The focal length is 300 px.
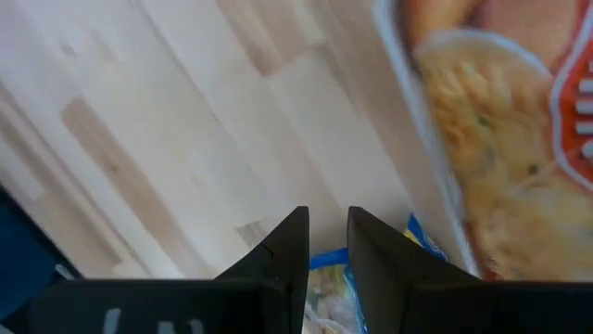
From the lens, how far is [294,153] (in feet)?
0.632

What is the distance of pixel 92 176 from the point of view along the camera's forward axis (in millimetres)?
266

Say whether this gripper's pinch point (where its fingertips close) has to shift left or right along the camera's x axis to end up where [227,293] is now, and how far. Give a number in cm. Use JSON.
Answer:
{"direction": "left", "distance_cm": 1.9}

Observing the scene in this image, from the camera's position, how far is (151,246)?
0.912 ft

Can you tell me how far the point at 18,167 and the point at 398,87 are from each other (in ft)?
1.187

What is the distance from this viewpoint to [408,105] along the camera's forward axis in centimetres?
15.9

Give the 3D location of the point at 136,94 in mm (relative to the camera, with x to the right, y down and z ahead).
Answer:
(-117, -53, 214)

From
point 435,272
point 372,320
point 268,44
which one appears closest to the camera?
point 435,272

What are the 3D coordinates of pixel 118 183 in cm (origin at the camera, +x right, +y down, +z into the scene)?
(-15.8, 1.3, 25.8)

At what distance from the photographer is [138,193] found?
255 millimetres

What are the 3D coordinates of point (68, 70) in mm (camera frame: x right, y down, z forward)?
(-176, -75, 225)

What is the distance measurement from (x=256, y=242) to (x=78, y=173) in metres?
0.181

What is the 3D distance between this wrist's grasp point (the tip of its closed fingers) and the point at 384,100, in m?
0.084

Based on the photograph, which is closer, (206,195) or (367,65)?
(367,65)

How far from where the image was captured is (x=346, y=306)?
0.671 ft

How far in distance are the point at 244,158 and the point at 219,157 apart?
0.020m

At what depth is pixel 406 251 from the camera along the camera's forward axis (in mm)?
70

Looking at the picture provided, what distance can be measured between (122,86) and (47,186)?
164 millimetres

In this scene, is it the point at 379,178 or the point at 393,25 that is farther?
the point at 379,178

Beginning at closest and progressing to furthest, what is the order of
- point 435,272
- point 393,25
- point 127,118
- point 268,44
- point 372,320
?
point 435,272
point 372,320
point 393,25
point 268,44
point 127,118

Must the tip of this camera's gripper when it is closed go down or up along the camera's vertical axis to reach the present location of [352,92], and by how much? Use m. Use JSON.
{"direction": "up", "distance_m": 0.061}

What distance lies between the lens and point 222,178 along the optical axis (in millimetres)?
219

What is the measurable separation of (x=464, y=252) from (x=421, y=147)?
7.0cm

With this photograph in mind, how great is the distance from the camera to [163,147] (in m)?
0.226

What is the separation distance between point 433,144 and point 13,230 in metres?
0.426

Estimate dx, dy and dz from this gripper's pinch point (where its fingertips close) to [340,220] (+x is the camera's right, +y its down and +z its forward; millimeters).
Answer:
(17, 16, 92)

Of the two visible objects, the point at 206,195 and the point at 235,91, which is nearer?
the point at 235,91
